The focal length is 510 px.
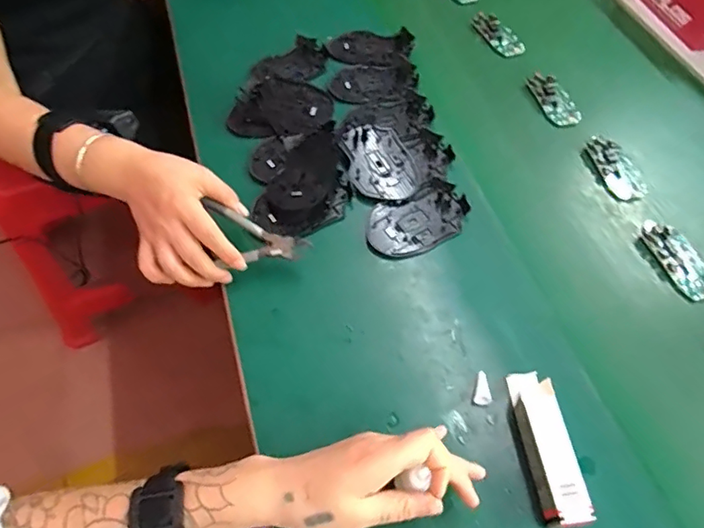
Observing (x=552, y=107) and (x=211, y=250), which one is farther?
(x=552, y=107)

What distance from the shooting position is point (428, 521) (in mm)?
390

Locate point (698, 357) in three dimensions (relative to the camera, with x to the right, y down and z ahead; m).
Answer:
(0.329, 0.088, 0.480)

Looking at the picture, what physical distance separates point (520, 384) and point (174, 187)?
35.3cm

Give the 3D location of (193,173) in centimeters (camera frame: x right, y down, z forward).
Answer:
(-15.4, -8.8, 49.0)

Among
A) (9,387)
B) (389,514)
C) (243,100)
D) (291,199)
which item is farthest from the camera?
(9,387)

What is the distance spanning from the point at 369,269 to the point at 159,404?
1020mm

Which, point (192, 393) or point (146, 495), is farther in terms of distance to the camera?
point (192, 393)

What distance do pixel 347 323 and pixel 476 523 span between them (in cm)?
19.7

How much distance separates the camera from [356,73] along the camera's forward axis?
672 mm

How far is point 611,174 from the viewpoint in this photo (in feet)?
1.981

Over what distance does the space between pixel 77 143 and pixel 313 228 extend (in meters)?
0.245

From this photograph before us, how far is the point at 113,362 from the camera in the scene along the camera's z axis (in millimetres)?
1271

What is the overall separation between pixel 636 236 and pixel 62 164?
1.986 ft

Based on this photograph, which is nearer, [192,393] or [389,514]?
[389,514]

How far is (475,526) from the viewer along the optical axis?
0.390m

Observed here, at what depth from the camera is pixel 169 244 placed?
0.467m

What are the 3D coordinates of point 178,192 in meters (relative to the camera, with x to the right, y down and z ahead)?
(-0.157, -0.065, 0.456)

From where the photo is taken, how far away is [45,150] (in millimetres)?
499

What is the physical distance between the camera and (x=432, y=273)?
0.510 meters

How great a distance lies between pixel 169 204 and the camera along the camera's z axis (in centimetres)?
45.9

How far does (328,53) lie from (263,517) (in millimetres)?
580

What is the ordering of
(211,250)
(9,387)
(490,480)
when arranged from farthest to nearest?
(9,387) → (211,250) → (490,480)
